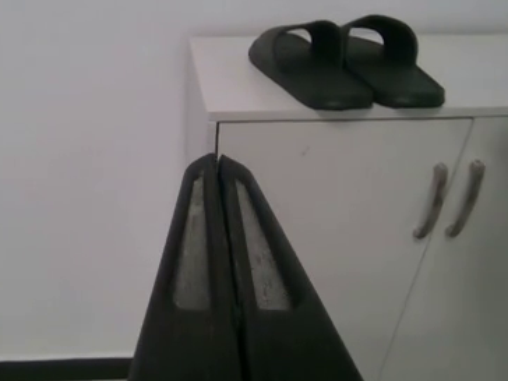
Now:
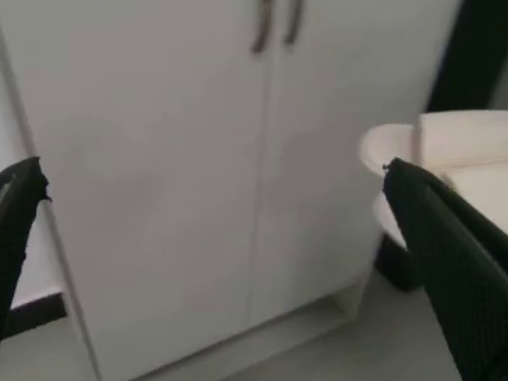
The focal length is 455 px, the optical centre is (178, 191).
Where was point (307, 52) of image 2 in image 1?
[465, 245]
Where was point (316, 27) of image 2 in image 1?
[479, 228]
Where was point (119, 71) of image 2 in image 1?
[302, 233]
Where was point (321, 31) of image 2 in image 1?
[483, 231]
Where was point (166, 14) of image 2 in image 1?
[352, 202]
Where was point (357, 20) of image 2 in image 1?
out of view
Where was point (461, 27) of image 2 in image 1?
out of view
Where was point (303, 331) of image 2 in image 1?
out of view
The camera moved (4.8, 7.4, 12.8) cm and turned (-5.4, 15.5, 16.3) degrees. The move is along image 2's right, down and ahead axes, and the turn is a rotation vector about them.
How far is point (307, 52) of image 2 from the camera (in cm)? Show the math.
Match in image 1: (465, 245)
Lens distortion: small
With the camera's turn undone = (465, 245) rotated by (5.4, -15.5, -16.3) degrees = (314, 142)
Parallax in y = 142 - 52 = 90 px
Pixels from centre = 142 - 191 = -49 px
Depth = (focal length * move down - pixels from centre * move ahead) / parallax = (455 * 7.4 - (-49) * 12.8) / 90 = (3367 - (-627.2)) / 90 = 3994.2 / 90 = 44.4 cm
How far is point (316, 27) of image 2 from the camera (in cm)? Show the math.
Match in image 1: (479, 228)
Lens distortion: small
With the camera's turn undone = (479, 228) rotated by (5.4, -15.5, -16.3) degrees = (321, 124)
Parallax in y = 124 - 27 = 97 px
Pixels from centre = 124 - 191 = -67 px
Depth = (focal length * move down - pixels from centre * move ahead) / parallax = (455 * 7.4 - (-67) * 12.8) / 97 = (3367 - (-857.6)) / 97 = 4224.6 / 97 = 43.6 cm
